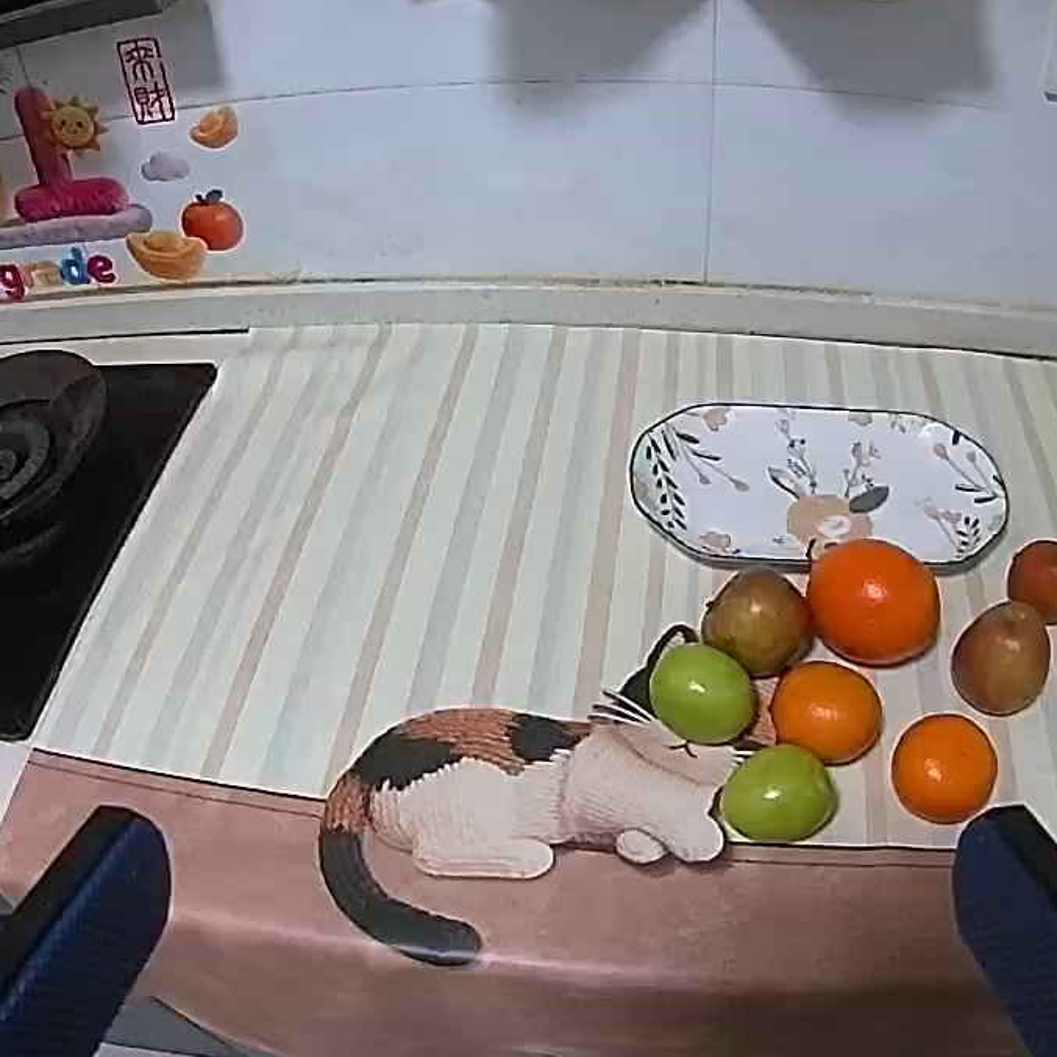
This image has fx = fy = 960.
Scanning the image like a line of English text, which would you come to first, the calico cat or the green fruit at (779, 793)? the calico cat
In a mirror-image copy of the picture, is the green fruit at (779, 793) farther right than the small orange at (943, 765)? yes
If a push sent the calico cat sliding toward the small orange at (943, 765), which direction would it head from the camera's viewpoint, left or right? right
